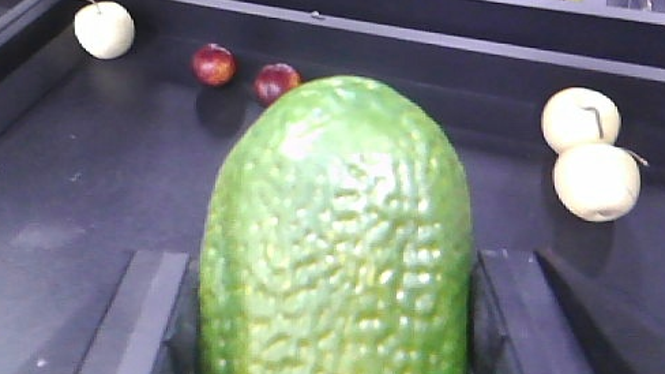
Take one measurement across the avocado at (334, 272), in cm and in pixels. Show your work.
Physical size ≈ 4.9 cm
Edges: (199, 272), (470, 272)
Apparent size = 470 - 199 = 271 px
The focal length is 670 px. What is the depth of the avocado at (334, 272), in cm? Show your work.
Depth = focal length * physical size / apparent size = 670 * 4.9 / 271 = 12.1 cm
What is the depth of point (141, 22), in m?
1.01
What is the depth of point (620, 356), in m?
0.08
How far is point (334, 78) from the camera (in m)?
0.17
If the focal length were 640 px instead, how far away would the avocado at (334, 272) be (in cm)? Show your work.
Depth = focal length * physical size / apparent size = 640 * 4.9 / 271 = 11.6 cm
